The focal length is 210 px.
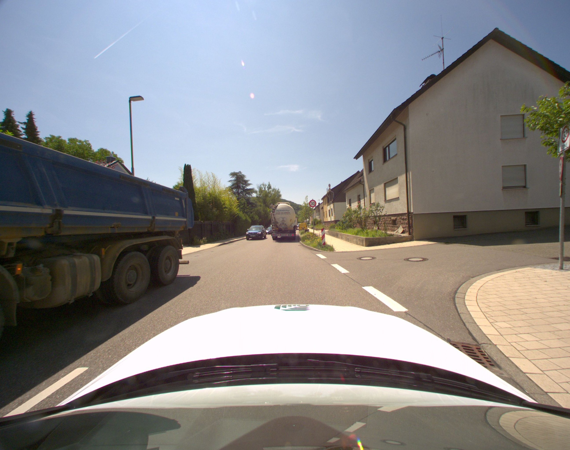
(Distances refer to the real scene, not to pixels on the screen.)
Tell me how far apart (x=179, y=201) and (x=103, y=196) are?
2725 millimetres

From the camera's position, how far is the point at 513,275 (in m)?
4.89

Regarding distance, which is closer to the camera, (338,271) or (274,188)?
(338,271)

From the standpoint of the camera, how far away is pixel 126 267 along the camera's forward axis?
4.28 m

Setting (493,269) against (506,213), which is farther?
(506,213)

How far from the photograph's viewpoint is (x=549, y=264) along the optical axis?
5381mm

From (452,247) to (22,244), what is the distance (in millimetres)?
12397

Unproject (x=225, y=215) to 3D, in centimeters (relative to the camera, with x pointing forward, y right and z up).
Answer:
(2286, -677, 91)

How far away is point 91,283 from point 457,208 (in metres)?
15.2

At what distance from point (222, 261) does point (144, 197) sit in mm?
5095

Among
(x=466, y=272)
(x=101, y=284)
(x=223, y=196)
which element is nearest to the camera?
(x=101, y=284)

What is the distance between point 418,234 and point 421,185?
8.84ft

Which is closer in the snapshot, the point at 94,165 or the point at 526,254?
the point at 94,165

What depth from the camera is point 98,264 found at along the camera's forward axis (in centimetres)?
365

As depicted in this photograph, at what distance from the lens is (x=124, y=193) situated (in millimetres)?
4245

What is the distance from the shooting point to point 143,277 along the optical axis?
15.7ft

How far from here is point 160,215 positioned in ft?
17.9

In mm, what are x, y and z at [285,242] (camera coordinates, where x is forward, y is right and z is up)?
(19496, -334, -1728)

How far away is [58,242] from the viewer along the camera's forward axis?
3117mm

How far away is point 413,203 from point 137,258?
12.8 m

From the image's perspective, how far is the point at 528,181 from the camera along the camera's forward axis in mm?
11641

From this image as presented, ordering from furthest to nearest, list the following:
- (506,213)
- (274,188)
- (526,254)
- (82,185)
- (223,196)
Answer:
(274,188)
(223,196)
(506,213)
(526,254)
(82,185)

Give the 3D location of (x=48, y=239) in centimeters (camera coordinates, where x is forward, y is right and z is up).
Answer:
(300, -338, -22)
